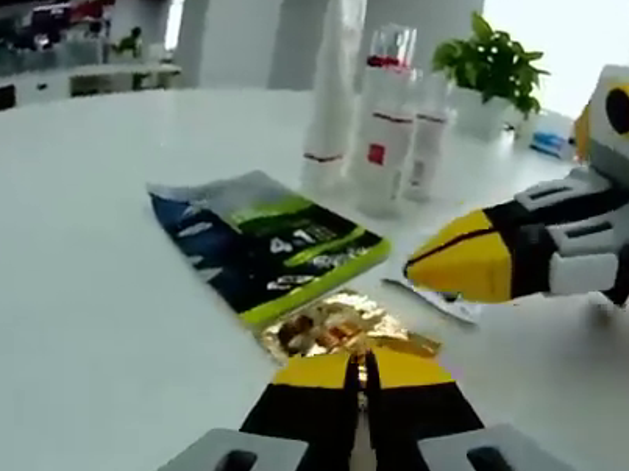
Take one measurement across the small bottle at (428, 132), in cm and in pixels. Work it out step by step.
True size ~ 12.5 cm
Endpoints: (416, 198), (440, 74)
Apparent size = sqrt((440 - 416)**2 + (198 - 74)**2) = 126 px
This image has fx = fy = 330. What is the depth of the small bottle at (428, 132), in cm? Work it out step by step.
Depth = focal length * true size / apparent size = 330 * 12.5 / 126 = 32.7 cm
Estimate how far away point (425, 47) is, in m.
2.427
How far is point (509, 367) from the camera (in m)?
0.140
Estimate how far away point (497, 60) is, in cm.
85.0
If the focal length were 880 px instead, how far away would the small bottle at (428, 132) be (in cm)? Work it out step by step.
Depth = focal length * true size / apparent size = 880 * 12.5 / 126 = 87.3 cm
